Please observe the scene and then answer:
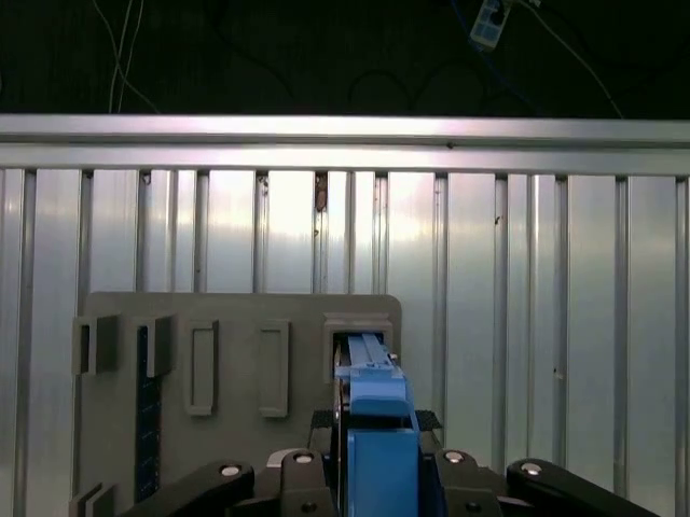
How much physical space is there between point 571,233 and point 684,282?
0.269ft

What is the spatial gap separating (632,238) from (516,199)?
81mm

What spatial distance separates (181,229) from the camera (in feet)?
0.94

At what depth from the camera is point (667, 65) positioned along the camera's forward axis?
43.80 inches

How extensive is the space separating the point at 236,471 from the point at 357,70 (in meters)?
1.15

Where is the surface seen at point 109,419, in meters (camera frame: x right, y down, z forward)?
(-0.152, 0.101, 0.276)

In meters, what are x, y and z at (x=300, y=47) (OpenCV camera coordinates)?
(-0.114, -0.576, 1.126)

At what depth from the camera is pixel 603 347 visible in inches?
11.00

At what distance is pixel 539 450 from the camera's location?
0.28 metres

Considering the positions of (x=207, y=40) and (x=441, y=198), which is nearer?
(x=441, y=198)

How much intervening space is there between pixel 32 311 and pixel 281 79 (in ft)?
3.25

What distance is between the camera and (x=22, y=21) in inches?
45.89

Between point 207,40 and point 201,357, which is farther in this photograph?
point 207,40

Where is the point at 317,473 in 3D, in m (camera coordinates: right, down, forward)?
(-0.008, 0.064, 0.130)

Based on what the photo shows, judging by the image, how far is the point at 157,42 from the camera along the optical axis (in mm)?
1143

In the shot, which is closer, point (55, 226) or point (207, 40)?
point (55, 226)

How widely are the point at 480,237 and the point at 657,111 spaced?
117.2cm

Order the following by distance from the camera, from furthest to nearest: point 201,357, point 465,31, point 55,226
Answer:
point 465,31 → point 55,226 → point 201,357

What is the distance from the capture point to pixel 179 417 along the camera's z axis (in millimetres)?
274

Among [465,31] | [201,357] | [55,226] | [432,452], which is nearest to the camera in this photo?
[432,452]

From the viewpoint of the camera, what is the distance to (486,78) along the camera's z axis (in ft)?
3.65

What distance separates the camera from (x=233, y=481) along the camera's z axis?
126mm

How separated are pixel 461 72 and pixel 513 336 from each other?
1.02 meters
